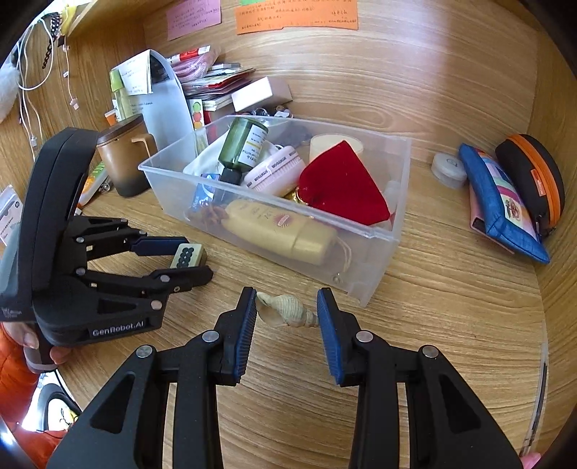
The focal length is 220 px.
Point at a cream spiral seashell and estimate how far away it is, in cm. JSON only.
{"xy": [287, 311], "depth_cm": 11.2}
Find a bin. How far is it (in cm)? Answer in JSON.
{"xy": [375, 231], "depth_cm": 11.0}
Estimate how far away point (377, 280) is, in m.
0.133
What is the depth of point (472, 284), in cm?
15.8
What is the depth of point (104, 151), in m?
0.222
